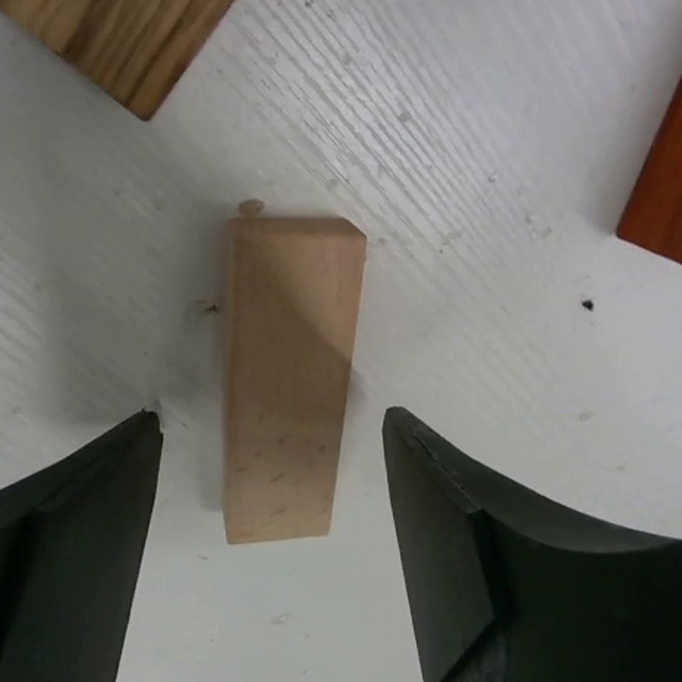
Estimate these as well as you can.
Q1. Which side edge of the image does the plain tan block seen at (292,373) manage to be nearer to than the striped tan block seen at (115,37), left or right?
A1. right

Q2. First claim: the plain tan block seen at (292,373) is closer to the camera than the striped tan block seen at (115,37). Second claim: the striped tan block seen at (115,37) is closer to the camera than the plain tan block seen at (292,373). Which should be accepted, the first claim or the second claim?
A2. the second claim

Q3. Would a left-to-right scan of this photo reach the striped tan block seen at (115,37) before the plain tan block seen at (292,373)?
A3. yes

